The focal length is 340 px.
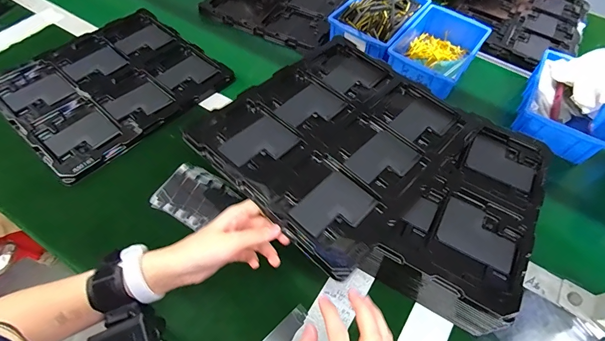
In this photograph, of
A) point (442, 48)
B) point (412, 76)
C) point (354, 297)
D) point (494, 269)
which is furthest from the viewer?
point (442, 48)

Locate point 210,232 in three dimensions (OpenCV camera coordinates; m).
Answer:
(-0.098, 0.066, 0.369)

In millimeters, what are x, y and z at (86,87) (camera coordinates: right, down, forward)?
(-376, -144, 611)

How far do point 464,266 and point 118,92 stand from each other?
1.994ft

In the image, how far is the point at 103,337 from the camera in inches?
13.72

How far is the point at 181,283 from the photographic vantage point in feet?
1.196

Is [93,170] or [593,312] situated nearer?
[593,312]

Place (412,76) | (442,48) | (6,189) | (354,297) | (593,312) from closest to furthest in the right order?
1. (354,297)
2. (593,312)
3. (6,189)
4. (412,76)
5. (442,48)

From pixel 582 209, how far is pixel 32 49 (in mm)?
1096

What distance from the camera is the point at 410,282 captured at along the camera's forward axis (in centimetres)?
43.7

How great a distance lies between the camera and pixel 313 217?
1.311ft

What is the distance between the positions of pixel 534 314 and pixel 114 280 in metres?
0.508

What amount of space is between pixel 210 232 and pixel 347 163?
0.632 feet

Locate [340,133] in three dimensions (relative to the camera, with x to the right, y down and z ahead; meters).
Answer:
(0.054, -0.052, 0.476)

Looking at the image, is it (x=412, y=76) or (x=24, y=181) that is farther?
(x=412, y=76)

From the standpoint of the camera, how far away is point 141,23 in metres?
0.708

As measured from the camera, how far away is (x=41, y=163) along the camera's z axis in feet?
1.742

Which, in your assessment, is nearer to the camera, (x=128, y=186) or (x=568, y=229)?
(x=128, y=186)

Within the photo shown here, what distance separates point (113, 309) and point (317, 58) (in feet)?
1.471

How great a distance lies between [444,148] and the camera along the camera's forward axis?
47.0 centimetres

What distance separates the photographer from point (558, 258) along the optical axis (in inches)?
25.80

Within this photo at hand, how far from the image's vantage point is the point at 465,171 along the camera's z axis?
459 millimetres

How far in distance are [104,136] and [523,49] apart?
82.9 centimetres
